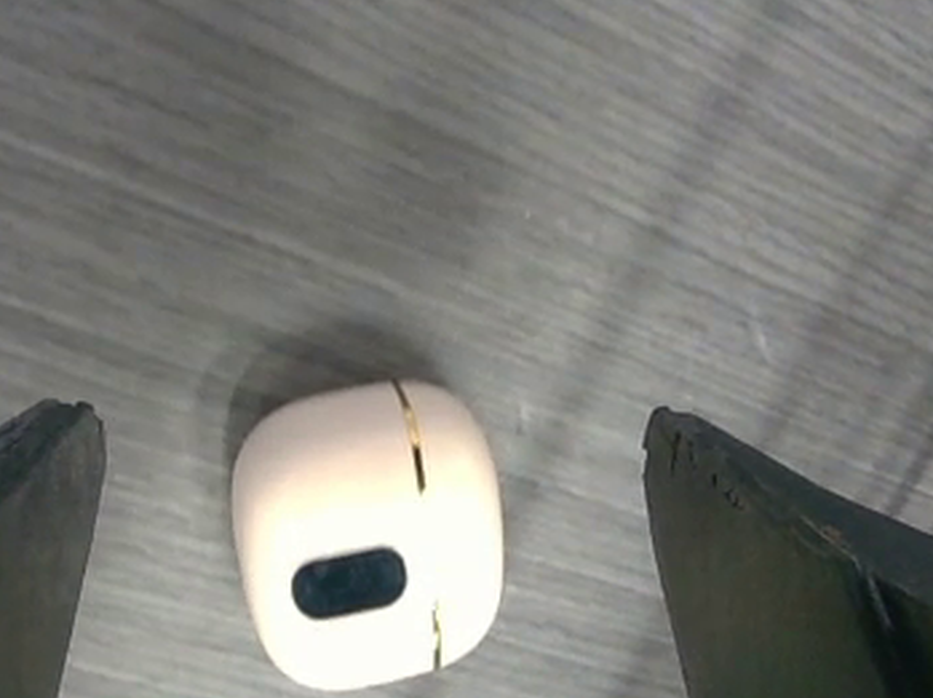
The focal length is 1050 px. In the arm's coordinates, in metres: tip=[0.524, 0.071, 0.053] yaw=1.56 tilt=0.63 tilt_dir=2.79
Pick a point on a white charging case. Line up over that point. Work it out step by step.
White charging case: at (348, 477)
Spot straight below the gripper: (327, 347)
Offset right in the picture ≈ -0.001 m
Offset up in the picture ≈ -0.014 m
Picture right, in the arm's axes = (cos(yaw), sin(yaw)) = (cos(1.56), sin(1.56)) = (0.011, 1.000)
Picture up, in the arm's axes = (-sin(yaw), cos(yaw)) = (-1.000, 0.011)
Move = offset right × picture right + offset up × picture up = -0.001 × (0.011, 1.000) + (-0.014) × (-1.000, 0.011) = (0.014, -0.001) m
Goal = tip + move = (0.524, 0.071) + (0.014, -0.001) = (0.538, 0.070) m
Distance to move = √(0.014² + (-0.001)²) = 0.014 m
Already lined up (within 0.02 m)? 0.014 < 0.02, so yes
